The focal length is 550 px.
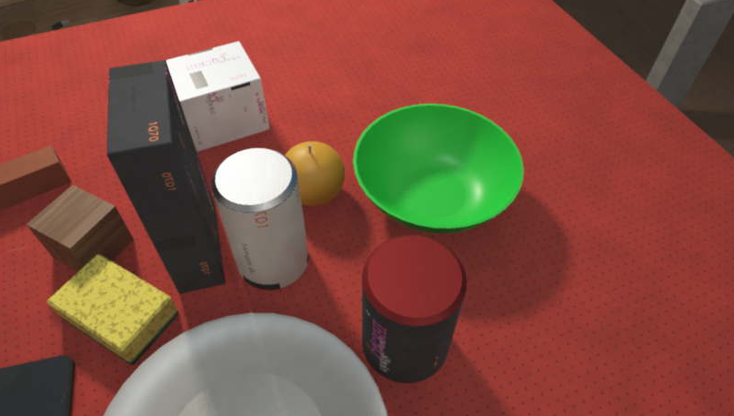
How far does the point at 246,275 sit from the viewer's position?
0.49m

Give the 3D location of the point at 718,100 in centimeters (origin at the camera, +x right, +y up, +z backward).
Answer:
(109.0, 33.2, -168.9)

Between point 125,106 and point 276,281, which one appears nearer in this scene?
point 125,106

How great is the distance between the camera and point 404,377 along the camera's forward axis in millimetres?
434

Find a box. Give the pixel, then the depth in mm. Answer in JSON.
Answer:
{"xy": [164, 173], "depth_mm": 382}

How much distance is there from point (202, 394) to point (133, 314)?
87 mm

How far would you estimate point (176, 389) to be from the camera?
43.5 cm

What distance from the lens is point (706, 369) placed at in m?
0.46

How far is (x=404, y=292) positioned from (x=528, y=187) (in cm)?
26.3

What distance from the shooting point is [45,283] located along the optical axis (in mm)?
505

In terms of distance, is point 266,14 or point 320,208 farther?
point 266,14

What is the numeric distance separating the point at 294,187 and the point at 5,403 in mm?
278

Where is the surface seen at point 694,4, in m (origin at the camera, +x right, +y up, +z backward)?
(0.783, 0.487, -1.304)

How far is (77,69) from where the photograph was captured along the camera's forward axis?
2.286ft

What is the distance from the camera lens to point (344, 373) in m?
0.44

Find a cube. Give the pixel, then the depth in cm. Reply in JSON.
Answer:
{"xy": [80, 228], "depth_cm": 47.9}

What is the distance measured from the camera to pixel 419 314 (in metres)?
0.36

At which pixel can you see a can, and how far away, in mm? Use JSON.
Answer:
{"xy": [262, 217], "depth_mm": 414}

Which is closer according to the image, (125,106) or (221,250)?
(125,106)

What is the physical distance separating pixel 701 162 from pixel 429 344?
0.42 meters
